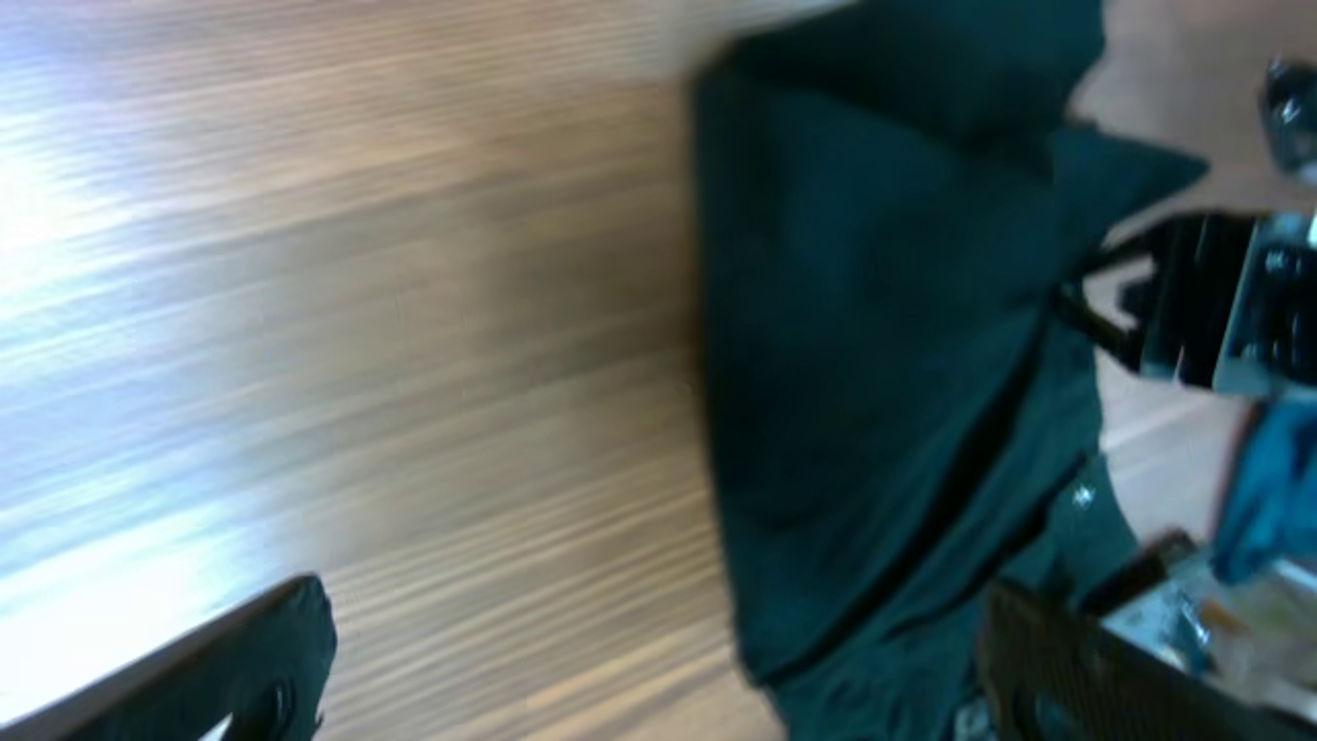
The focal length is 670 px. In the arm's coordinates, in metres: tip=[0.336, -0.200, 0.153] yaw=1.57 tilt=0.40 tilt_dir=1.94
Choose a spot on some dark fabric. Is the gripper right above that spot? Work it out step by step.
Dark fabric: at (912, 198)
Spot straight below the gripper: (490, 332)
Offset right in the picture ≈ 0.185 m
Offset up in the picture ≈ 0.045 m
Picture right, in the arm's axes = (cos(yaw), sin(yaw)) = (cos(1.57), sin(1.57)) = (0.001, 1.000)
Picture up, in the arm's axes = (-sin(yaw), cos(yaw)) = (-1.000, 0.001)
Move = offset right × picture right + offset up × picture up = 0.185 × (0.001, 1.000) + 0.045 × (-1.000, 0.001) = (-0.045, 0.185) m
New position = tip + move = (0.336, -0.200) + (-0.045, 0.185) = (0.291, -0.015) m
Distance to move = √((-0.045)² + 0.185²) = 0.190 m
Lined up (within 0.02 m)? 0.190 ≥ 0.02, so no
